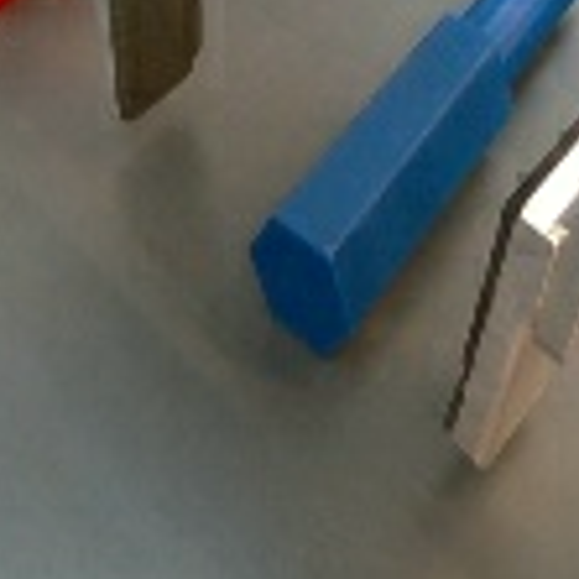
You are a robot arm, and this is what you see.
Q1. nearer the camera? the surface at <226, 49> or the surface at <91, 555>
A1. The surface at <91, 555>.

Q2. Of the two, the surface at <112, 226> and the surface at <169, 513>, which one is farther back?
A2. The surface at <112, 226>.

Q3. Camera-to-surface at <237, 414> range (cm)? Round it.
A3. 14 centimetres.

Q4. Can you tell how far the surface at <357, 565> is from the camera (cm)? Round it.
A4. 13 centimetres.

